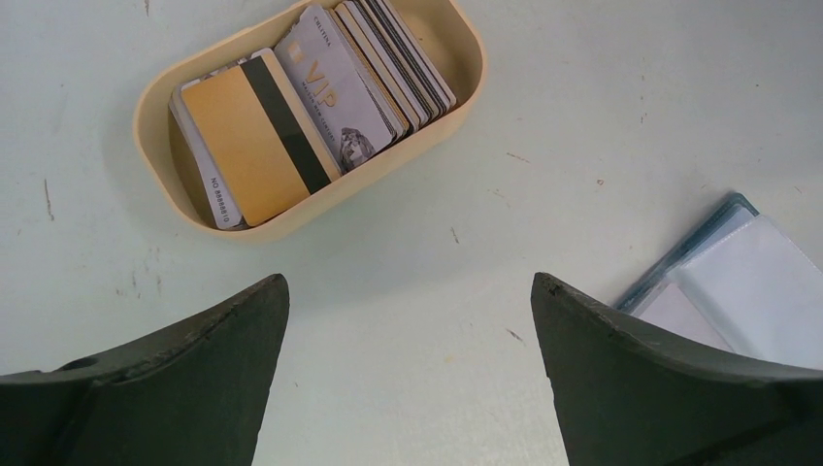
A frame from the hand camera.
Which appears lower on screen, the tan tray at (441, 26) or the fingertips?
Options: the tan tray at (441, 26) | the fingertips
the fingertips
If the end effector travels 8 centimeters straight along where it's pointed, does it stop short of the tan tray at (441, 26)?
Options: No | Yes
Yes
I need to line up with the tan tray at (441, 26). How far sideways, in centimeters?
right by 1.9 centimeters
